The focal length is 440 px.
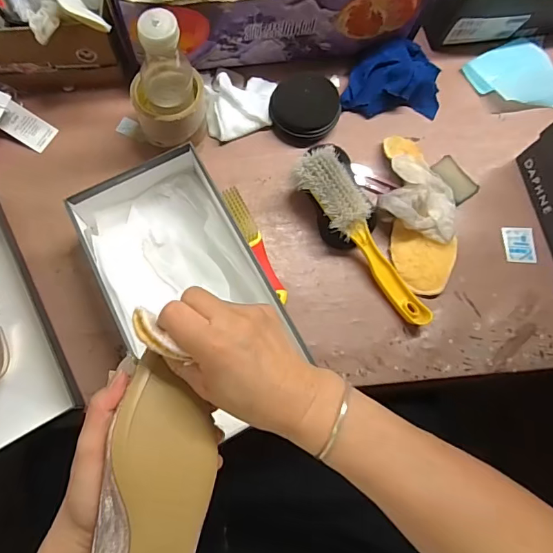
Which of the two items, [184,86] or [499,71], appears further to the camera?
[499,71]

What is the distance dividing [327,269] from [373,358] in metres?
0.113

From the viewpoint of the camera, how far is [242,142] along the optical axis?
1.891 feet

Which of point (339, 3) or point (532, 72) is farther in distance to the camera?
point (532, 72)

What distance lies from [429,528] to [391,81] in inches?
19.32

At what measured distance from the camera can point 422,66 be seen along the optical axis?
0.574 metres

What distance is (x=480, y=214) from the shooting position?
593 millimetres

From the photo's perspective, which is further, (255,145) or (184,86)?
(255,145)

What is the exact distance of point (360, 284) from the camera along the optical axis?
21.45 inches

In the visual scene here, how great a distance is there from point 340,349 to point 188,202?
249mm

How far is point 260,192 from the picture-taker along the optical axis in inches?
22.20

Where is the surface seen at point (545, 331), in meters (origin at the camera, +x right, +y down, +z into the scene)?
(0.302, 0.058, 0.552)

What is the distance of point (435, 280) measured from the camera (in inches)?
21.65

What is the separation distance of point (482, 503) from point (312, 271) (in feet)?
0.983

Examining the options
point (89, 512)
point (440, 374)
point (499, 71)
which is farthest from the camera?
point (499, 71)

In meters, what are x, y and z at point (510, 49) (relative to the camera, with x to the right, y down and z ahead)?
(0.321, -0.316, 0.623)

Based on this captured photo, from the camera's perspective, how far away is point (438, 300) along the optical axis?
552 millimetres

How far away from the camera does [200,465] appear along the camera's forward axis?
1.059ft

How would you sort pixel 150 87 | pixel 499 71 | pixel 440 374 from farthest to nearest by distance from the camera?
pixel 499 71, pixel 440 374, pixel 150 87

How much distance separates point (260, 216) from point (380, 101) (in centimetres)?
22.7

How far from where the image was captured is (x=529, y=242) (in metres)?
0.576

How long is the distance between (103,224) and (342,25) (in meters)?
0.398

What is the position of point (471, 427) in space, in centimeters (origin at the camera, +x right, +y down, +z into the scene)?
(41.4, 31.8, 105.2)
